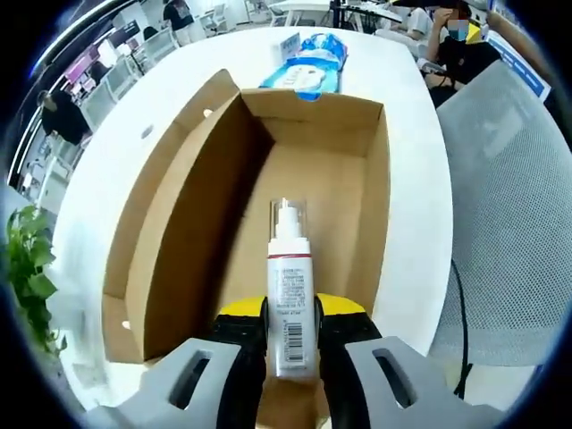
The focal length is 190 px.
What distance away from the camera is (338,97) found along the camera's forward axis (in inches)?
5.99

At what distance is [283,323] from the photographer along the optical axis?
0.093 m

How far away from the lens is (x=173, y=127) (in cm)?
23.9

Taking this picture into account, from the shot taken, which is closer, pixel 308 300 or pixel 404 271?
pixel 308 300

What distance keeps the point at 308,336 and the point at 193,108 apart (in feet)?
0.943

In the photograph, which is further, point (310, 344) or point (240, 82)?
point (240, 82)

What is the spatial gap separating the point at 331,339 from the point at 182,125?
0.326 m

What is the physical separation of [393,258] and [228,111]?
9.26 inches

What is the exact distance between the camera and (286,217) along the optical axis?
125mm

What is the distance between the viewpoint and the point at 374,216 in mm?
138

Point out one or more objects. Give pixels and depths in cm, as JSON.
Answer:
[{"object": "small spray bottle", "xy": [290, 299], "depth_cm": 9.9}, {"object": "open shoe box", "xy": [179, 259], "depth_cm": 13.8}]

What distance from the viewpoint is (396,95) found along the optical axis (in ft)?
0.911

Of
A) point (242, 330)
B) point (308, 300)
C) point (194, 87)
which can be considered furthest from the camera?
point (194, 87)

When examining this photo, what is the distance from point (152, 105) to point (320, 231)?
0.555m

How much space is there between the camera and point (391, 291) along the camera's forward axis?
17.2cm

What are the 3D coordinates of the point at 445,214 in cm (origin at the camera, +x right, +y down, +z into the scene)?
(20.6, 0.3, 19.3)

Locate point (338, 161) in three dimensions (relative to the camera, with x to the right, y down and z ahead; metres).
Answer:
(0.057, -0.064, 0.227)

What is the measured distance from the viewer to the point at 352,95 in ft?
0.914
